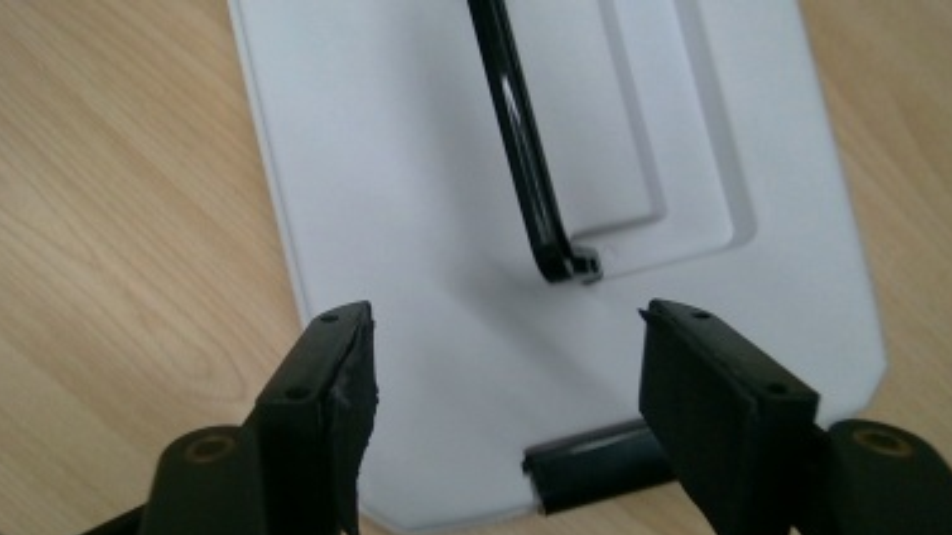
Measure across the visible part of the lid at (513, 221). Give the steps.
True span ≈ 20.1 cm
Edges: (291, 277), (832, 142)
Span in the image = √((832 − 291)² + (277 − 142)²) = 558 px
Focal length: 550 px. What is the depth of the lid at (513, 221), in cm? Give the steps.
Distance = focal length × true span ÷ span in the image = 550 × 20.1 ÷ 558 = 19.8 cm
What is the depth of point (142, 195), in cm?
18.7
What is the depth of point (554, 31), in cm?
19.3
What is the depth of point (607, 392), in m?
0.196
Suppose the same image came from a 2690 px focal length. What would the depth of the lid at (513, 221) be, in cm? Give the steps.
Distance = focal length × true span ÷ span in the image = 2690 × 20.1 ÷ 558 = 96.9 cm
